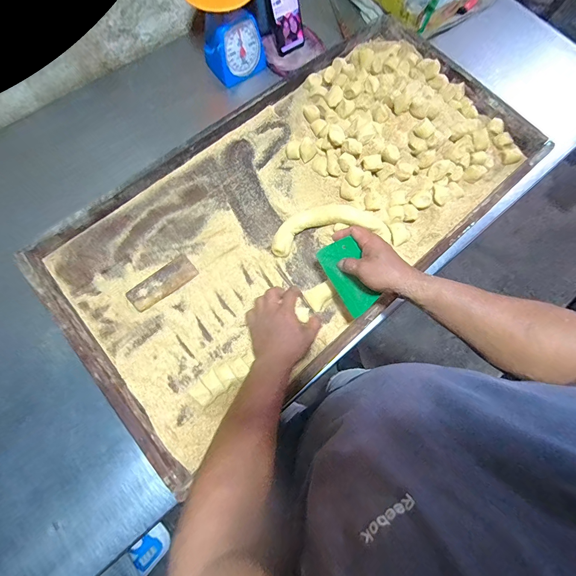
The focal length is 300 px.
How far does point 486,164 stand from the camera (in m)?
0.652

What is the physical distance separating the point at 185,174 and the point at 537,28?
1067mm

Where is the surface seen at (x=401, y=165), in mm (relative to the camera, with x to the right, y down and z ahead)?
(228, -247, 606)

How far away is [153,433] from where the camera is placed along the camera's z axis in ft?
1.578

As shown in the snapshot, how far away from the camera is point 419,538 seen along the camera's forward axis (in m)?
0.175

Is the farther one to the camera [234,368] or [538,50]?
[538,50]

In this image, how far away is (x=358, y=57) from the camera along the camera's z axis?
2.427 ft

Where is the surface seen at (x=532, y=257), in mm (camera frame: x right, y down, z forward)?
(1300, -160, 1604)

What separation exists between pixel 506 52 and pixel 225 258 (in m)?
1.056

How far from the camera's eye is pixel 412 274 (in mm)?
426

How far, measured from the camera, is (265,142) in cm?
68.2

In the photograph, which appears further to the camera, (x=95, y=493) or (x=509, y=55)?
(x=509, y=55)

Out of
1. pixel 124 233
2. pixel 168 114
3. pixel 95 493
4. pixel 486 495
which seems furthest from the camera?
pixel 168 114

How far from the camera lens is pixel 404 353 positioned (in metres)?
1.344

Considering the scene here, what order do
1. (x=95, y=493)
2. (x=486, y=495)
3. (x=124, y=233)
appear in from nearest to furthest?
(x=486, y=495)
(x=95, y=493)
(x=124, y=233)

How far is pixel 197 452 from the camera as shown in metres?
0.491

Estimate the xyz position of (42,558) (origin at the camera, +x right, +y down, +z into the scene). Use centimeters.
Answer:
(-38.6, 42.6, 47.5)

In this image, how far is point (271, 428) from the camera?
1.216ft

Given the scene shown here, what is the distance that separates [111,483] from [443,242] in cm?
72.9

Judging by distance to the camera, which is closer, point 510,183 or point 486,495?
point 486,495

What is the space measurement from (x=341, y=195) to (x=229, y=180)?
24.2 centimetres

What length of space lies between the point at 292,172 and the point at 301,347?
1.298 ft

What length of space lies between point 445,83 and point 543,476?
81.6cm
